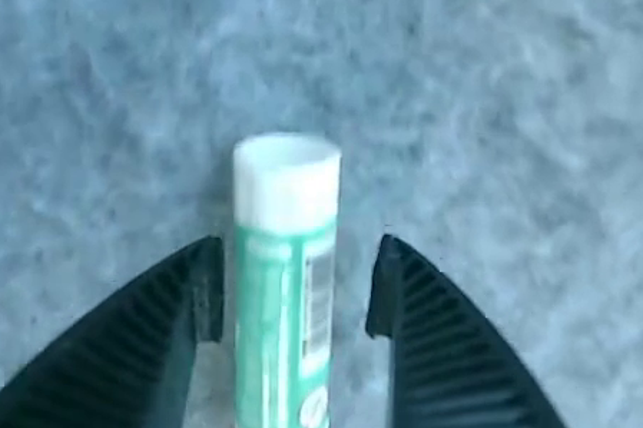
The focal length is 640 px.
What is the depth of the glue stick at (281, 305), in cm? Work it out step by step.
Physical size ≈ 1.8 cm
Edges: (235, 305), (331, 305)
Size in pixels = 331 - 235 = 96 px
Depth = focal length × physical size / size in pixels = 640 × 1.8 / 96 = 12.0 cm
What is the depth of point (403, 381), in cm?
9.3
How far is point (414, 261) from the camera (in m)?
0.121
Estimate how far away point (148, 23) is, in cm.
12.6
